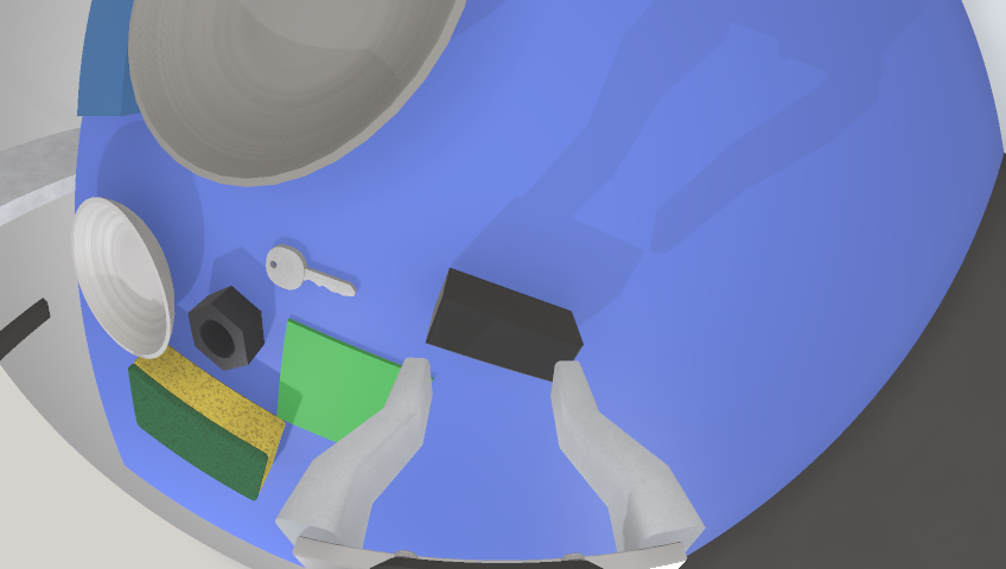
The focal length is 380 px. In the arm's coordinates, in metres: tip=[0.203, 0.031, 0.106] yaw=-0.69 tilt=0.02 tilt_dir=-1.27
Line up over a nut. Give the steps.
Nut: pixel (235, 321)
Going straight down, the gripper lands at: (491, 359)
Error right in the picture ≈ -0.128 m
Error up in the picture ≈ 0.004 m
Picture right, in the arm's axes = (cos(yaw), sin(yaw)) = (cos(-0.69), sin(-0.69)) = (0.771, -0.637)
Picture up, in the arm's axes = (-sin(yaw), cos(yaw)) = (0.637, 0.771)
Move = error right * picture right + error up * picture up = -0.128 * (0.771, -0.637) + 0.004 * (0.637, 0.771) = (-0.096, 0.085) m
New position = tip + move = (0.203, 0.031) + (-0.096, 0.085) = (0.107, 0.116) m
Length of the move = sqrt((-0.096)^2 + 0.085^2) = 0.128 m
Lined up before moving (within 0.02 m)? 0.128 >= 0.02, so no
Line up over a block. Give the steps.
Block: pixel (502, 326)
Going straight down, the gripper lands at: (491, 359)
Error right in the picture ≈ 0.004 m
Error up in the picture ≈ 0.015 m
Picture right, in the arm's axes = (cos(yaw), sin(yaw)) = (cos(-0.69), sin(-0.69)) = (0.771, -0.637)
Picture up, in the arm's axes = (-sin(yaw), cos(yaw)) = (0.637, 0.771)
Move = error right * picture right + error up * picture up = 0.004 * (0.771, -0.637) + 0.015 * (0.637, 0.771) = (0.013, 0.009) m
New position = tip + move = (0.203, 0.031) + (0.013, 0.009) = (0.216, 0.040) m
Length of the move = sqrt(0.013^2 + 0.009^2) = 0.016 m
Lined up before moving (within 0.02 m)? 0.016 < 0.02, so yes
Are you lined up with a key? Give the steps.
Key: pixel (299, 272)
Going straight down, the gripper lands at: (491, 359)
Error right in the picture ≈ -0.091 m
Error up in the picture ≈ 0.026 m
Picture right, in the arm's axes = (cos(yaw), sin(yaw)) = (cos(-0.69), sin(-0.69)) = (0.771, -0.637)
Picture up, in the arm's axes = (-sin(yaw), cos(yaw)) = (0.637, 0.771)
Move = error right * picture right + error up * picture up = -0.091 * (0.771, -0.637) + 0.026 * (0.637, 0.771) = (-0.054, 0.078) m
New position = tip + move = (0.203, 0.031) + (-0.054, 0.078) = (0.149, 0.109) m
Length of the move = sqrt((-0.054)^2 + 0.078^2) = 0.095 m
Lined up (within 0.02 m)? 0.095 >= 0.02, so no
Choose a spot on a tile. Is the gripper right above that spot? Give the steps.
Tile: pixel (330, 383)
Going straight down, the gripper lands at: (491, 359)
Error right in the picture ≈ -0.090 m
Error up in the picture ≈ -0.043 m
Picture right, in the arm's axes = (cos(yaw), sin(yaw)) = (cos(-0.69), sin(-0.69)) = (0.771, -0.637)
Picture up, in the arm's axes = (-sin(yaw), cos(yaw)) = (0.637, 0.771)
Move = error right * picture right + error up * picture up = -0.090 * (0.771, -0.637) + (-0.043) * (0.637, 0.771) = (-0.097, 0.024) m
New position = tip + move = (0.203, 0.031) + (-0.097, 0.024) = (0.106, 0.055) m
Length of the move = sqrt((-0.097)^2 + 0.024^2) = 0.100 m
Lined up (within 0.02 m)? 0.100 >= 0.02, so no
